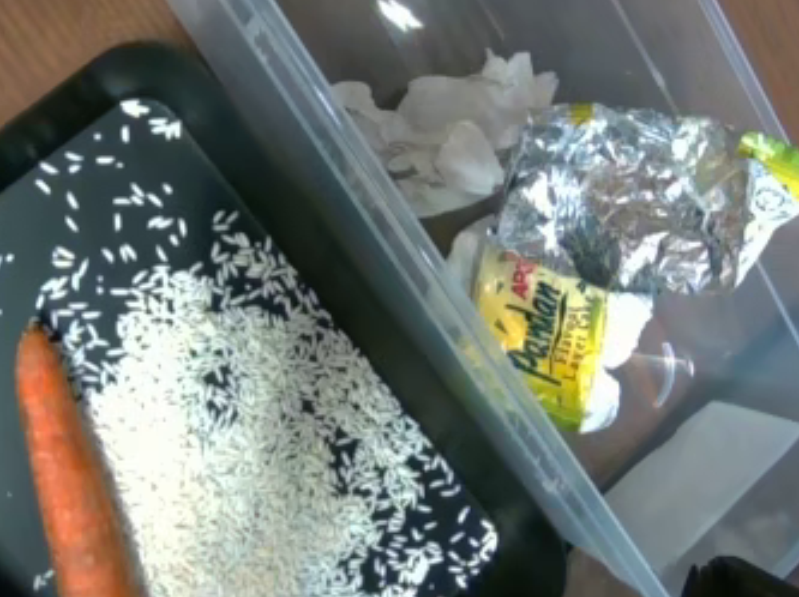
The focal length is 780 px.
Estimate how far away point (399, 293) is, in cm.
28.1
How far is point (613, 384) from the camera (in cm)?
32.7
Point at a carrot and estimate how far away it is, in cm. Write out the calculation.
Location: (85, 538)
Edge pixels: (41, 510), (109, 496)
Size in the image = √((109 − 41)² + (510 − 496)²) = 69 px
Actual size ≈ 2.3 cm
Depth = focal length × actual size / size in the image = 780 × 2.3 / 69 = 26.0 cm
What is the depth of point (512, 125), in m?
0.300
